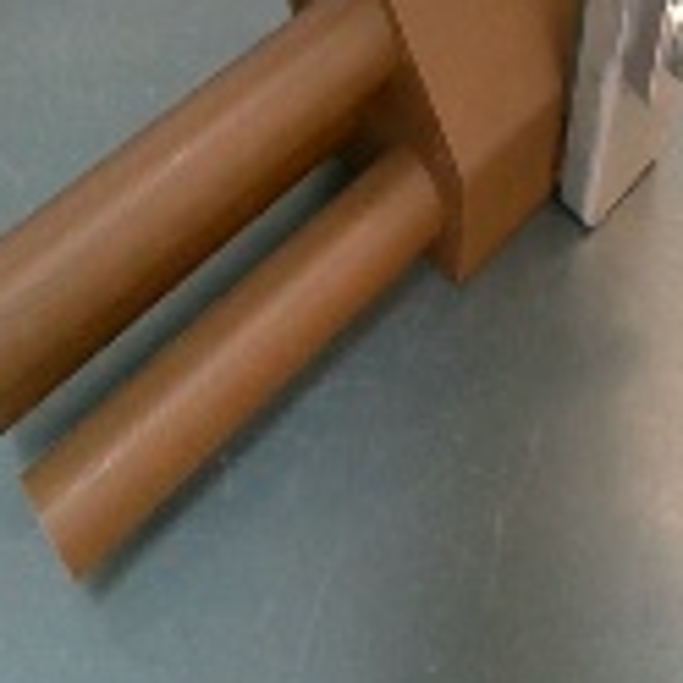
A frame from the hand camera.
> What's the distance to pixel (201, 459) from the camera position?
4.8 in
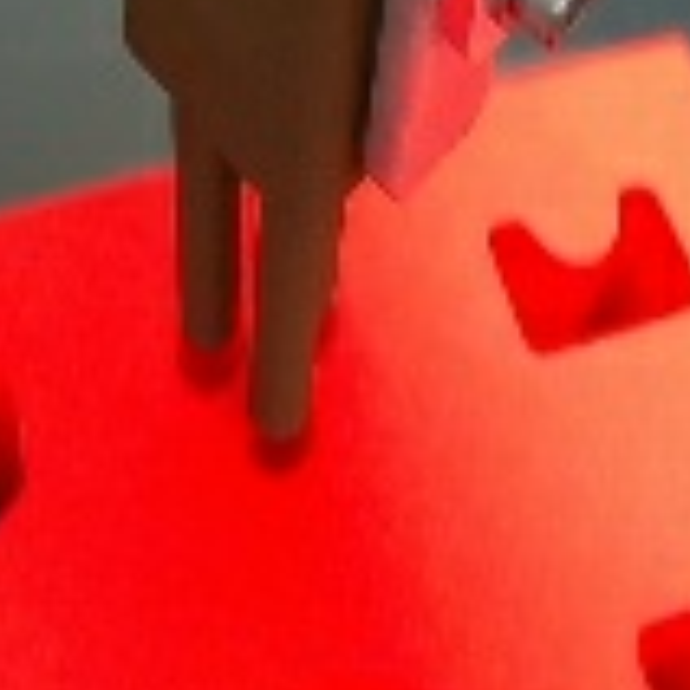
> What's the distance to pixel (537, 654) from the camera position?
7.6 in
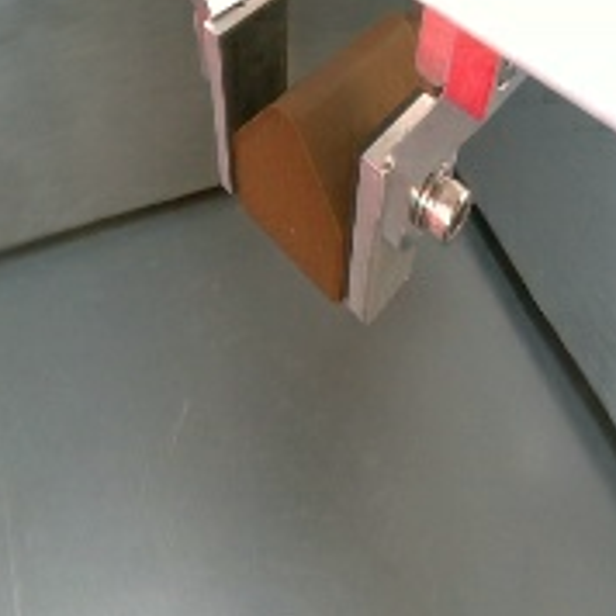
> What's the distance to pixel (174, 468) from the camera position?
8.7 in
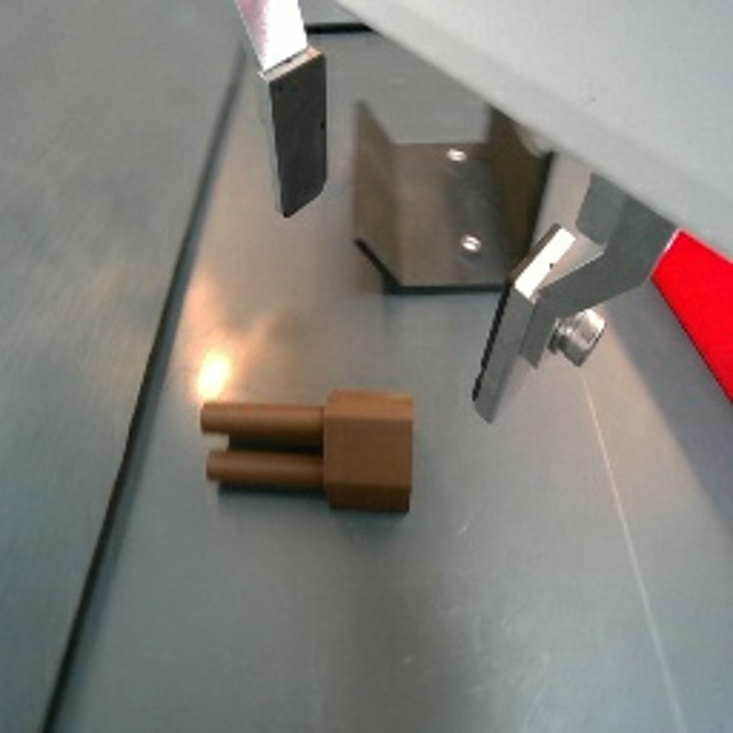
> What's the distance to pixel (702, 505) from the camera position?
8.4 in
